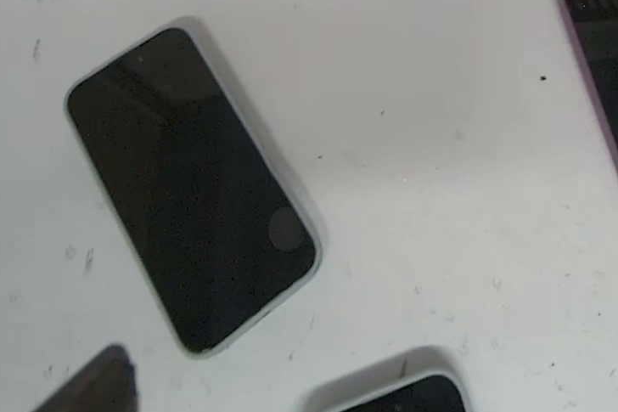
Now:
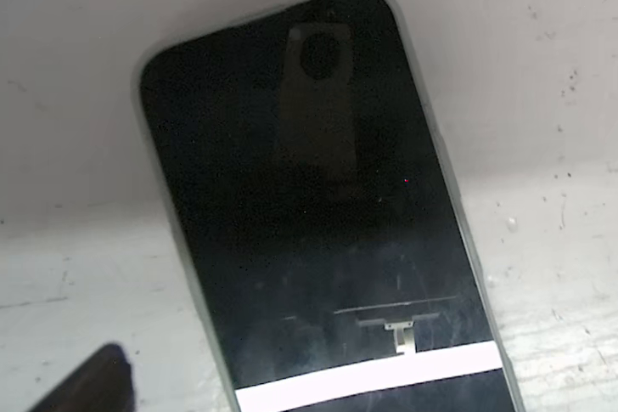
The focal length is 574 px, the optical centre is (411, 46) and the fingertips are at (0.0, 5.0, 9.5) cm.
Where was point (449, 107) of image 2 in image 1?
out of view
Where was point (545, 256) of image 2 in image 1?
out of view
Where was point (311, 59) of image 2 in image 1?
out of view
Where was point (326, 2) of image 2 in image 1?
[416, 386]
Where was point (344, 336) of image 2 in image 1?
out of view
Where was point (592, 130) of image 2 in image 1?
out of view
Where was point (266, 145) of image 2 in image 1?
out of view
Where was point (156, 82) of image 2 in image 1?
out of view
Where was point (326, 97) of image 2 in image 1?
out of view
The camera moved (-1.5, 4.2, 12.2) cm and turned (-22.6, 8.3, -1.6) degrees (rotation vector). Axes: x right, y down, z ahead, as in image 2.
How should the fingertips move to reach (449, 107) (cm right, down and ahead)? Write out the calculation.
Same point in image 1: out of view, so can't triangulate
Depth ≈ 17.2 cm
Right of the camera = (x − centre x) × depth / focal length = (449 − 411) × 17.2 / 574 = 1.1 cm
Down from the camera = (y − centre y) × depth / focal length = (107 − 46) × 17.2 / 574 = 1.8 cm
From the fingertips = (right, down, depth) − fingertips = (1.1, 1.8, 17.2) − (0.0, 5.0, 9.5) = (1.1, -3.2, 7.7) cm
Is that point where the fingertips would close? no
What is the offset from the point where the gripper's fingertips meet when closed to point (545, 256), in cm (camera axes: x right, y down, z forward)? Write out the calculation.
Same point in image 1: out of view, so can't triangulate
Depth ≈ 17.5 cm
Right of the camera ≈ 4.1 cm
Down from the camera ≈ 6.0 cm
From the fingertips = (right, down, depth) − fingertips = (4.1, 6.0, 17.5) − (0.0, 5.0, 9.5) = (4.1, 1.0, 8.0) cm
Is that point where the fingertips would close? no
